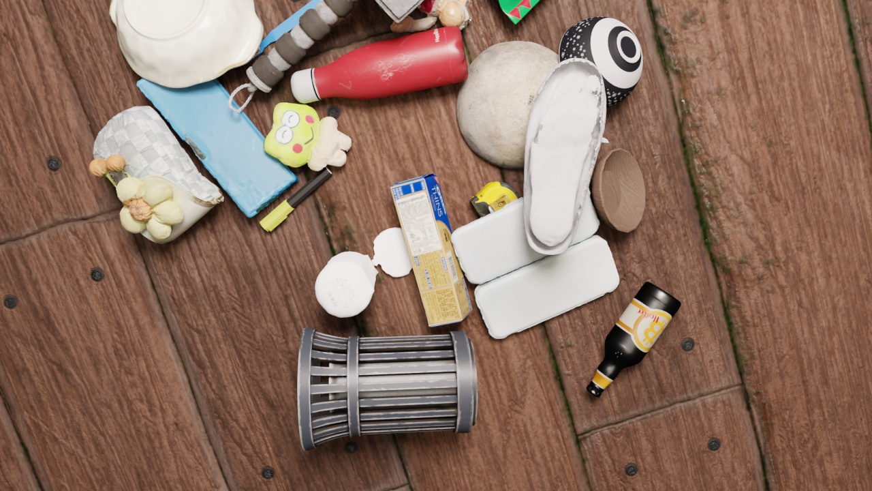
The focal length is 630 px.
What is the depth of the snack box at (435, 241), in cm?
87.9
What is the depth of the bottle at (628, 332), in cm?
91.0
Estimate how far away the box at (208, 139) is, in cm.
87.1
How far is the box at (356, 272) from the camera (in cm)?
86.4
